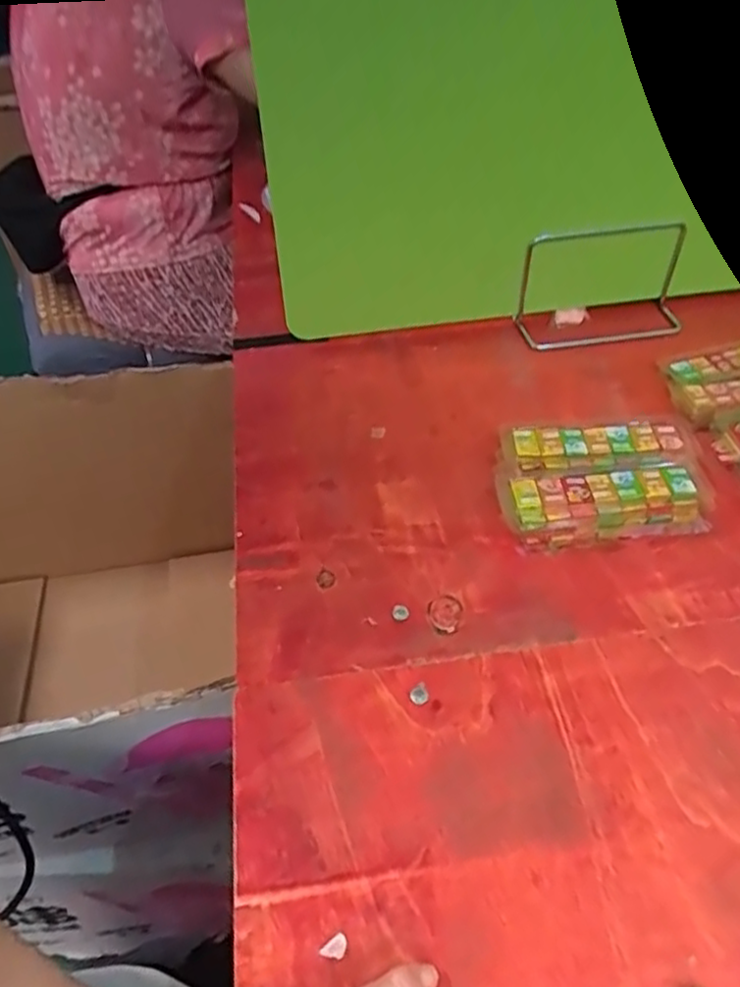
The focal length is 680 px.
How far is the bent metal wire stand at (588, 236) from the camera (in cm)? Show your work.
Opposite edges: (524, 341), (685, 224)
Real size ≈ 18.1 cm
Size in pixels = √((685 - 524)² + (341 - 224)²) = 199 px
Distance from the camera = focal length × real size / size in pixels = 680 × 18.1 / 199 = 61.8 cm
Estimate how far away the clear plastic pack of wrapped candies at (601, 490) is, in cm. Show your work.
Opposite edges: (495, 490), (703, 477)
Real size ≈ 14.9 cm
Size in pixels = √((703 - 495)² + (490 - 477)²) = 208 px
Distance from the camera = focal length × real size / size in pixels = 680 × 14.9 / 208 = 48.7 cm
